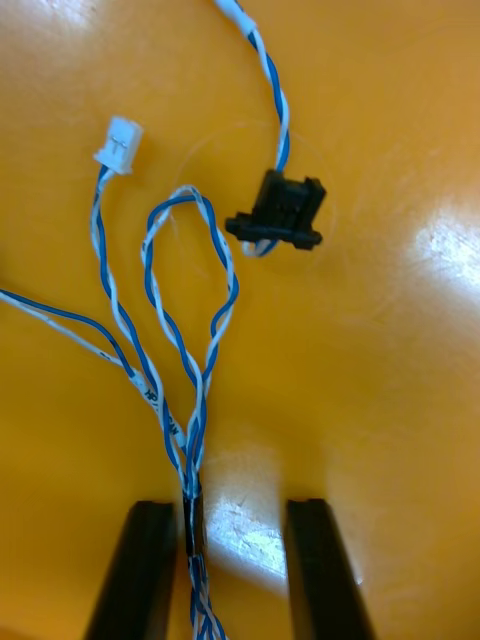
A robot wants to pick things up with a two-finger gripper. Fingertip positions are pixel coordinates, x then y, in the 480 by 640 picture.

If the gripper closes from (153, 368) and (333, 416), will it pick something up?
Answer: No

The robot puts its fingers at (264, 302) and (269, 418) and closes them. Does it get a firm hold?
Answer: No

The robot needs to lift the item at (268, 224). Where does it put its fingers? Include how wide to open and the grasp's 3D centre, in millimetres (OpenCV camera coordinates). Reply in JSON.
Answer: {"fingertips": [[197, 288], [352, 139]], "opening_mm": 39, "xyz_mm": [7, -19, 73]}

